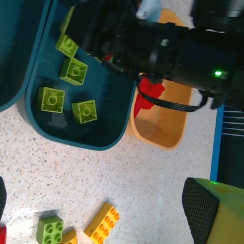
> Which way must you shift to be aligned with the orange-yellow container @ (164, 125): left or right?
right
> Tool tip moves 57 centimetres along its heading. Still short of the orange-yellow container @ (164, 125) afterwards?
no
